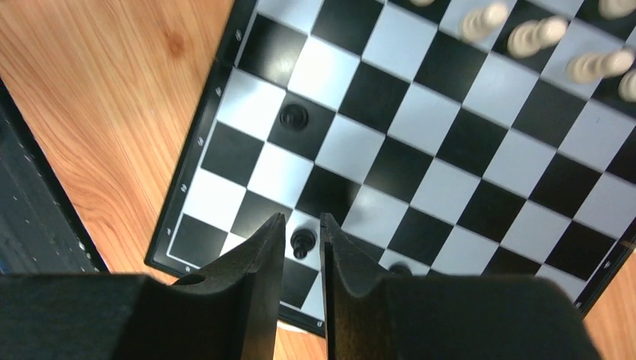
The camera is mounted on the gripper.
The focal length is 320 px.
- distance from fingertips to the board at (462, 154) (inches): 4
